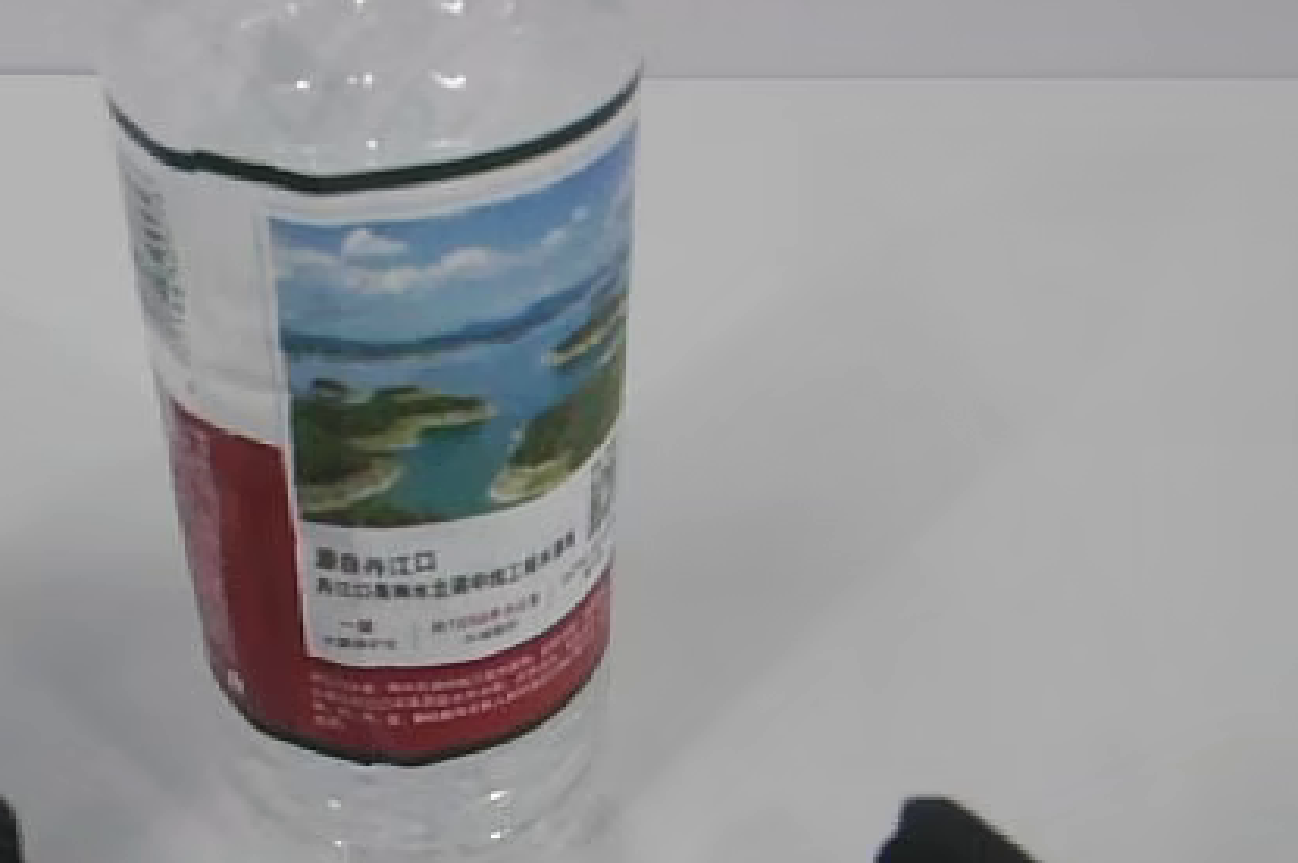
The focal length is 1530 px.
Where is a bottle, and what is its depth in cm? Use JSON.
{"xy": [367, 54], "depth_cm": 15.4}
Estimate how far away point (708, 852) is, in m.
0.244
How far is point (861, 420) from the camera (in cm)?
33.0
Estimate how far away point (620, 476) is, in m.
0.318
